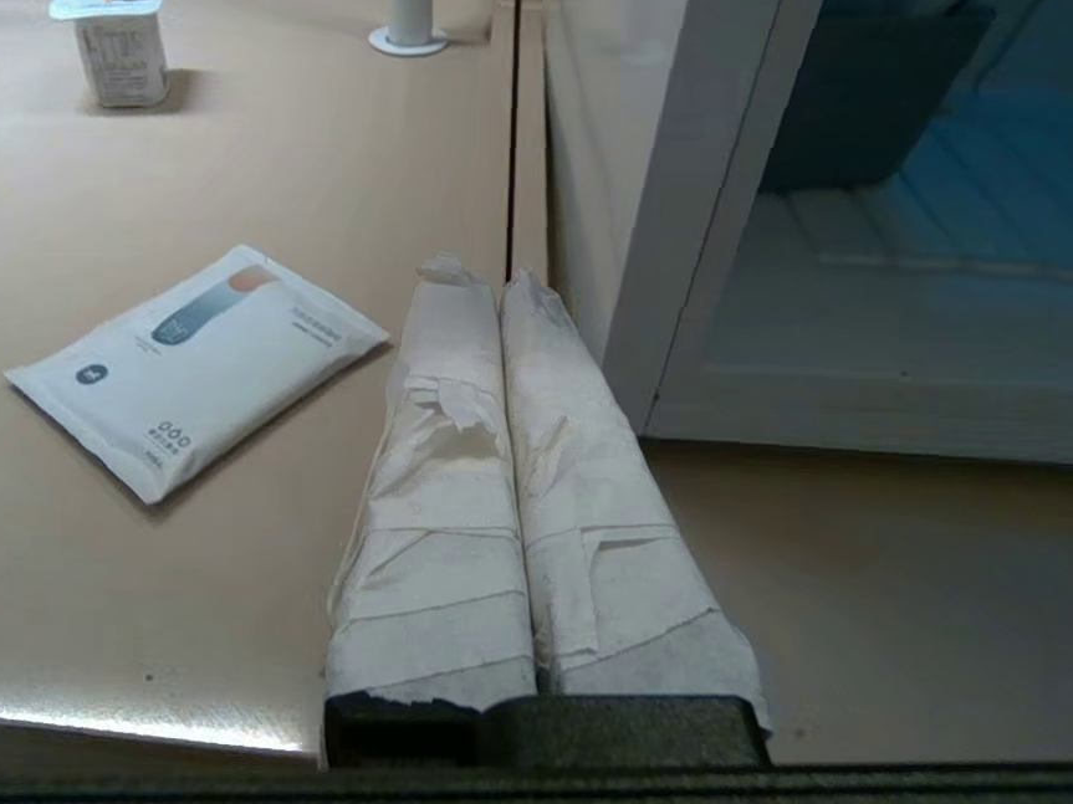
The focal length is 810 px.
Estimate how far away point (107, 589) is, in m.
0.261
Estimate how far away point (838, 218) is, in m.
0.328
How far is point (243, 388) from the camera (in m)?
0.317
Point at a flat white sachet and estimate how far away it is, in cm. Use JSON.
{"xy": [199, 363], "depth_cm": 32.8}
